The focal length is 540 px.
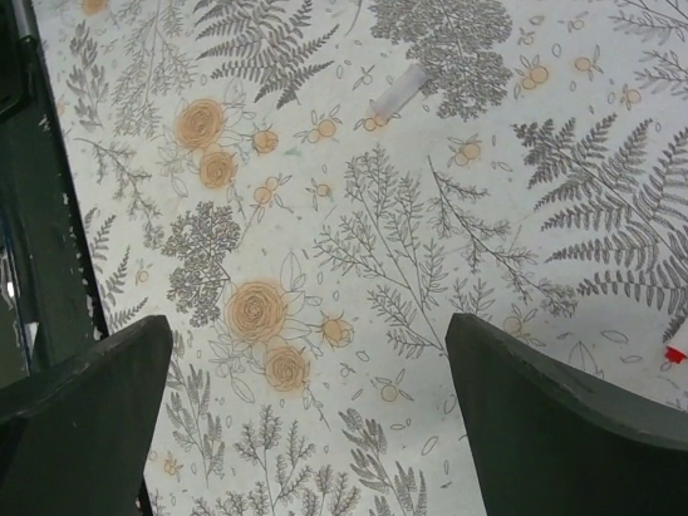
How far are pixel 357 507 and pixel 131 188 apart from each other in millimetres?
267

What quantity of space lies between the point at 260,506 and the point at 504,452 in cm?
24.1

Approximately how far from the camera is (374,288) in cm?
32.5

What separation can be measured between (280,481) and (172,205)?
0.652ft

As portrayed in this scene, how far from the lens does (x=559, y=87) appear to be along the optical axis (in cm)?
32.3

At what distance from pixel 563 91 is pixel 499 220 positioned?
85 mm

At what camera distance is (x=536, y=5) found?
339 mm

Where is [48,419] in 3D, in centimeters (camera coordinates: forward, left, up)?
(8.1, 4.6, -2.5)

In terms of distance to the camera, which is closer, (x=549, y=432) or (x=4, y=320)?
(x=549, y=432)

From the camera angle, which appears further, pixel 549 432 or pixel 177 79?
pixel 177 79

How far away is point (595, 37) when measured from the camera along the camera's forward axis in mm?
324

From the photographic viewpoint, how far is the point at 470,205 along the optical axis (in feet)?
1.05

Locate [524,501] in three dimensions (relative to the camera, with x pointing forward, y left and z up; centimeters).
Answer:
(10.2, -3.3, -4.5)

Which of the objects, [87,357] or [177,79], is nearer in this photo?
[87,357]

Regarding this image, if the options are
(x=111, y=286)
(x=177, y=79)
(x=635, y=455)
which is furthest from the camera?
(x=177, y=79)

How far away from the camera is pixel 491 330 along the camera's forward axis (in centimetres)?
13.3

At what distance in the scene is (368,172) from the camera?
343 millimetres

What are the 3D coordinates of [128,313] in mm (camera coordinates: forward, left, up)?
(368, 150, -38)

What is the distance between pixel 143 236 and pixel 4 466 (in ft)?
1.08

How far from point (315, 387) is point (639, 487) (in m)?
0.26

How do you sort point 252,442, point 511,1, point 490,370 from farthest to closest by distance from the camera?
1. point 511,1
2. point 252,442
3. point 490,370

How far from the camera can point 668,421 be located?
0.08 metres

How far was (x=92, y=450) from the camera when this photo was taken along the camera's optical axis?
0.317 ft
